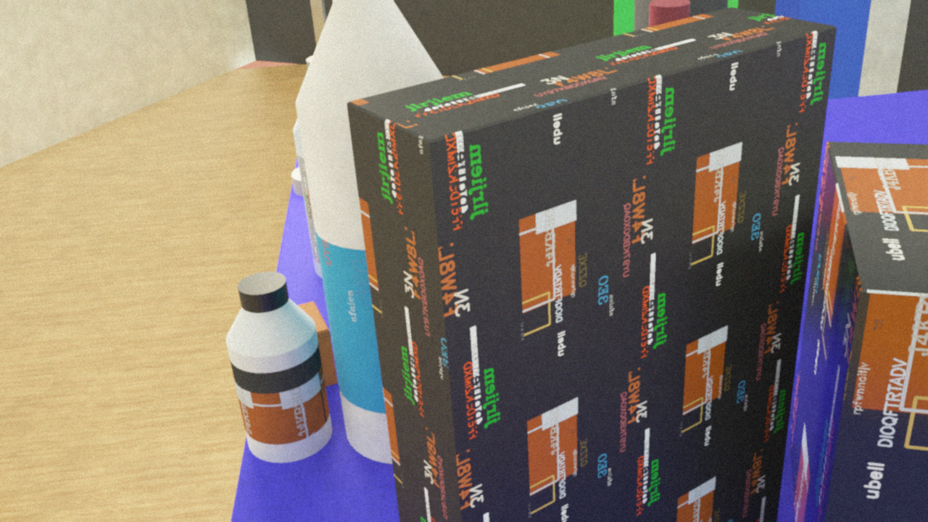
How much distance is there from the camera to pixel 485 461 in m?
0.35

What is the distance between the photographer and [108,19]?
14.145 feet

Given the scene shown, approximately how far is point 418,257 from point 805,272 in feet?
0.68

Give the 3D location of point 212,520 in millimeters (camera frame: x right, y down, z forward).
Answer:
(-522, 539, 1900)

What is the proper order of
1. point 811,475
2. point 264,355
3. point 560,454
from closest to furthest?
point 560,454, point 811,475, point 264,355

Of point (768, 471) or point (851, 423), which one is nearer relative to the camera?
point (851, 423)

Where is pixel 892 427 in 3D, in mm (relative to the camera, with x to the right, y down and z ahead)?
(176, 68, 376)

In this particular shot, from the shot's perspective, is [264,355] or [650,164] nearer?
[650,164]

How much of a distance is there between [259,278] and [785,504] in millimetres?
346

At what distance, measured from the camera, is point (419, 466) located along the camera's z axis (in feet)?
1.23

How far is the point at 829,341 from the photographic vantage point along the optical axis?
0.43 metres

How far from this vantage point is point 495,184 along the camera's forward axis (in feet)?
1.00

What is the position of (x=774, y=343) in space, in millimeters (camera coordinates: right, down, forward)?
(147, 39, 434)

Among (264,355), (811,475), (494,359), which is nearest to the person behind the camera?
(494,359)

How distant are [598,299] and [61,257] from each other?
121.08 inches

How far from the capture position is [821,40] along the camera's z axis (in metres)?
0.37

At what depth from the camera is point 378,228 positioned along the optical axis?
1.104ft

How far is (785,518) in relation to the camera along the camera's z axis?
20.76 inches

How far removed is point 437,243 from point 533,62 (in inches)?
3.82

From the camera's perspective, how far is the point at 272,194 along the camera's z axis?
11.349ft

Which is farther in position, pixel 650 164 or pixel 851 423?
pixel 851 423

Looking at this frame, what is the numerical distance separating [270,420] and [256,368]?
39 mm

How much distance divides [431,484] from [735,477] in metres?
0.17
